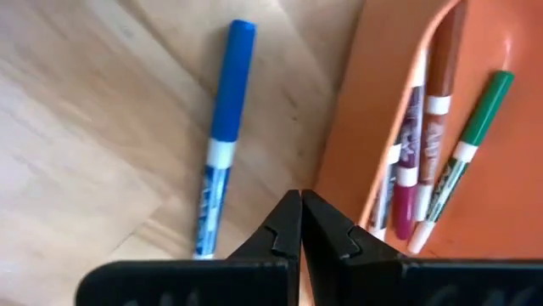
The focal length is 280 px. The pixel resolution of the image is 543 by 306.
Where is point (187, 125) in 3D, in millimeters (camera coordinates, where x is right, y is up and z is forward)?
(-38, 12, 117)

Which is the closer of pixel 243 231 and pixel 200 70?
pixel 200 70

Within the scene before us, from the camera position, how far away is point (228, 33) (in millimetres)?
108

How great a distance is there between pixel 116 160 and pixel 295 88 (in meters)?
0.08

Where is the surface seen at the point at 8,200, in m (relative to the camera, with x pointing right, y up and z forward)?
(-0.101, -0.018, 0.103)

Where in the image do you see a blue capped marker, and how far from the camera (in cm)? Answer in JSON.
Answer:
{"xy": [222, 137], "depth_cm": 11.8}

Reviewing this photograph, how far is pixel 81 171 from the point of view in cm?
10.8

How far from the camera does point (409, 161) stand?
0.523 ft

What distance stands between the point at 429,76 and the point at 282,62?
8.4 centimetres

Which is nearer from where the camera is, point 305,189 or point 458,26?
point 305,189

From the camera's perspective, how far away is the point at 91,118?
0.10m

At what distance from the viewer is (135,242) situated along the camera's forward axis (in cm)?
13.0

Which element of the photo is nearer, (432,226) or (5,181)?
(5,181)

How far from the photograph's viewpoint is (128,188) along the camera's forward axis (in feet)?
0.39

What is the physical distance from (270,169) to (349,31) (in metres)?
0.08

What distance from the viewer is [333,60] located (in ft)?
0.43

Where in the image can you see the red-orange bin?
[475, 195]

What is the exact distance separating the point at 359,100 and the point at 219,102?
0.06 m

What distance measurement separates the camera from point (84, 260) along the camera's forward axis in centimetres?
12.4
